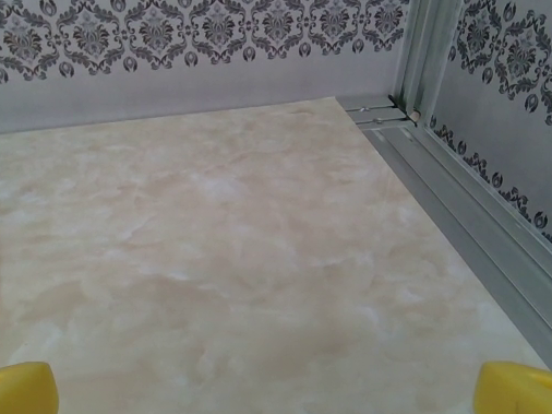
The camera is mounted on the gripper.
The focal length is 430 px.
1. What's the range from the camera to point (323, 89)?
About 47.1 cm.
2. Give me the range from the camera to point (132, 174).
About 34.3 cm.
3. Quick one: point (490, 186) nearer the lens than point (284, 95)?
Yes.
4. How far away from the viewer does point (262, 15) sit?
About 41.3 cm.
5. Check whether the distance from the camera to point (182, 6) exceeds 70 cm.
No.
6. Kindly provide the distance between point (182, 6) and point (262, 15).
About 7.5 cm.
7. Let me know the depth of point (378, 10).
About 43.8 cm.
